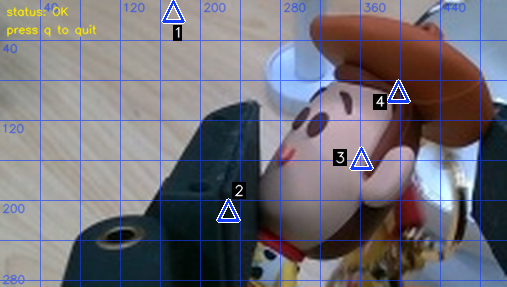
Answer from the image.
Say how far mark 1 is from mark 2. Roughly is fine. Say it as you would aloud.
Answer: thirty-seven centimetres
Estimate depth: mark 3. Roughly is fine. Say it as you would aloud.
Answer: nine centimetres
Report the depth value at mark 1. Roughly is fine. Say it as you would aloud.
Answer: forty-two centimetres
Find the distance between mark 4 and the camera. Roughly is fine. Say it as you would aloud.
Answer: ten centimetres
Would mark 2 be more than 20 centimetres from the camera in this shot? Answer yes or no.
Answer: no
